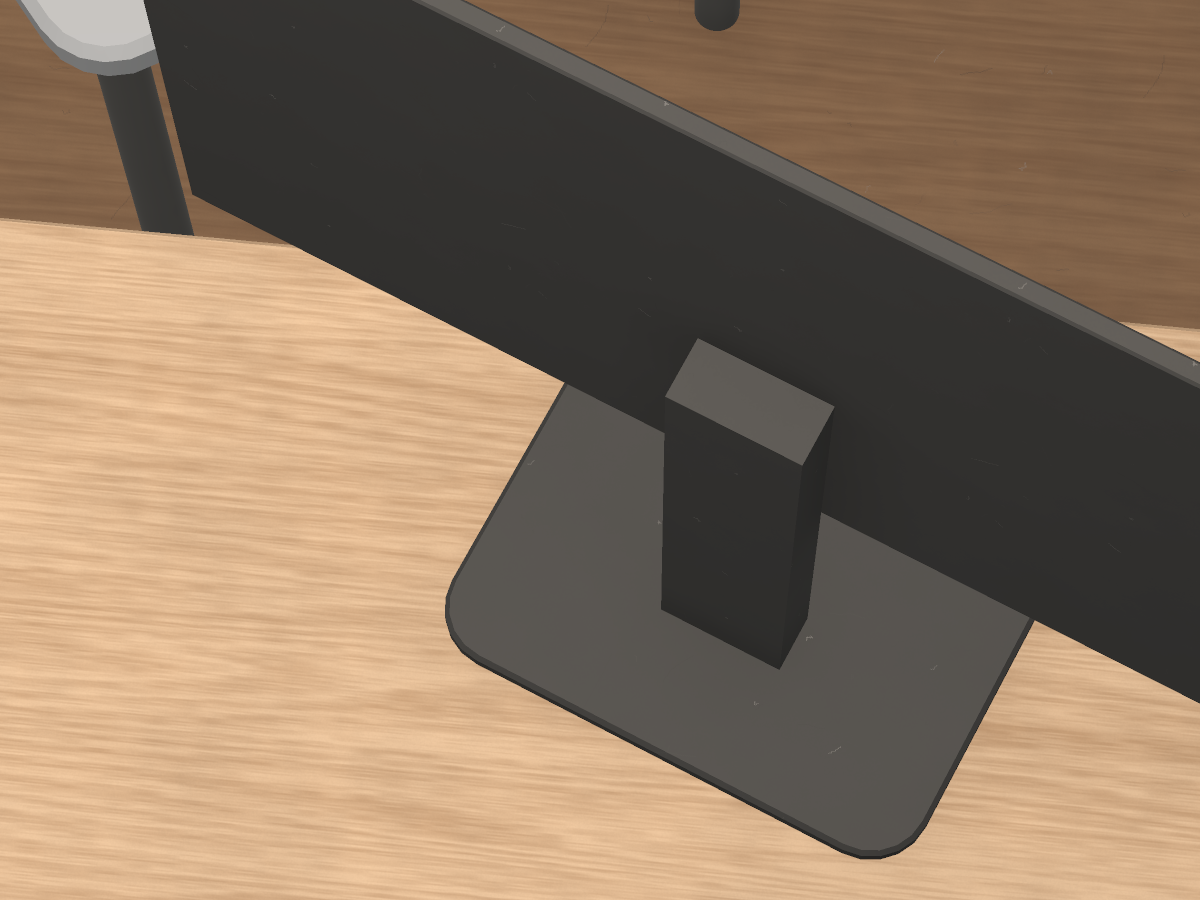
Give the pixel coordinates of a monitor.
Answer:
(765, 405)

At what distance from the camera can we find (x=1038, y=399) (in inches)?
59.36

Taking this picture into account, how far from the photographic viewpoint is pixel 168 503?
1.899 m

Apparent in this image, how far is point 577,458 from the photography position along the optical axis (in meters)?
1.893

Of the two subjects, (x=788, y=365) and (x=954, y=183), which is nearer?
(x=788, y=365)

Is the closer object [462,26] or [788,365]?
[462,26]

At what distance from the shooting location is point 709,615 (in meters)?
1.843

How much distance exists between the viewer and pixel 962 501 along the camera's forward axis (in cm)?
164.2

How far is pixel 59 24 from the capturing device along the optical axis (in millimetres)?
2302

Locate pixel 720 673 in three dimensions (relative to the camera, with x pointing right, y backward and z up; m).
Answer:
(0.049, -1.863, -0.092)

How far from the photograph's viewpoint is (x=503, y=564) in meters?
1.879

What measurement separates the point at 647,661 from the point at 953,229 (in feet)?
3.078

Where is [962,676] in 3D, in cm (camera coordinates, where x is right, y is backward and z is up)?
(14.9, -186.2, -9.3)

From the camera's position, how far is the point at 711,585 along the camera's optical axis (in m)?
1.802

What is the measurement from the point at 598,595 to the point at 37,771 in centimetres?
24.1

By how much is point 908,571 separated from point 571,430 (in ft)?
0.500

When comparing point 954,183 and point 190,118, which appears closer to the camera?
point 190,118

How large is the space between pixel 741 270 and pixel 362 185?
0.611 feet
